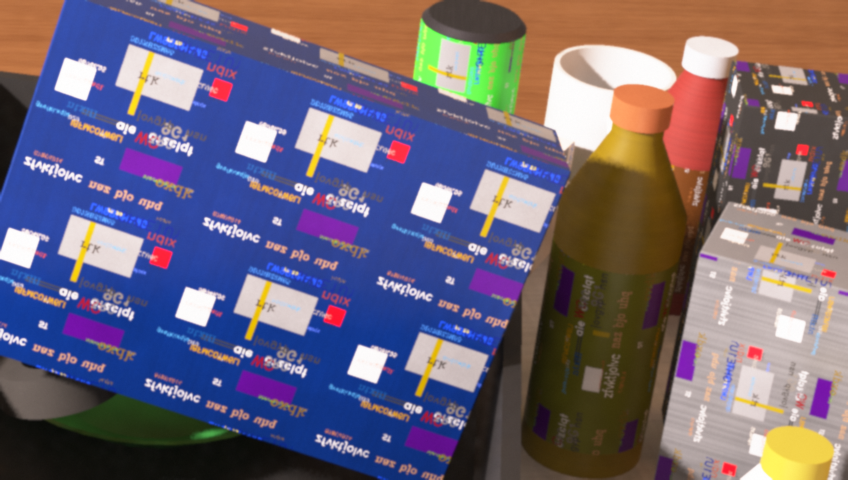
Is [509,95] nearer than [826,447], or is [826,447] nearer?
[826,447]

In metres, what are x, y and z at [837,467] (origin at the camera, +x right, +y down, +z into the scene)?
(0.189, 0.104, 0.967)

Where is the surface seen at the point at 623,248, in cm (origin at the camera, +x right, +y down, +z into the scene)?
(9.7, 0.4, 102.9)

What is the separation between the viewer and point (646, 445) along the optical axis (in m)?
1.125

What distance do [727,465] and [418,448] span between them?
14.9 cm

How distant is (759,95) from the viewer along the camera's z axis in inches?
40.39

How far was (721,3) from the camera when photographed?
4.057m

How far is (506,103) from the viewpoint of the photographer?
4.334 ft

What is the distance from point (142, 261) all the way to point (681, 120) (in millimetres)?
406

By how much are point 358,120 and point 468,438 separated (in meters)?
0.263

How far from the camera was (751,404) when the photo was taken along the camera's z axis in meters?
0.970

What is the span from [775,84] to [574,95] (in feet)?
0.902

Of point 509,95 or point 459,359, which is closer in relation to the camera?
point 459,359

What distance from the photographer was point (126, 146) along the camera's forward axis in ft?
2.945

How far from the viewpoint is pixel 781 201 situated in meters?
1.035

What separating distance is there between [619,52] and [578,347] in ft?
1.149

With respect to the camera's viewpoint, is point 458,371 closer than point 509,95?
Yes

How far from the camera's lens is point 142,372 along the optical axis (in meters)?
0.932

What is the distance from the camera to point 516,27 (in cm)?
130.8

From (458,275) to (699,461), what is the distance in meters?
0.160

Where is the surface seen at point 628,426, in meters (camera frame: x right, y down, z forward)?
(0.105, 0.095, 1.082)
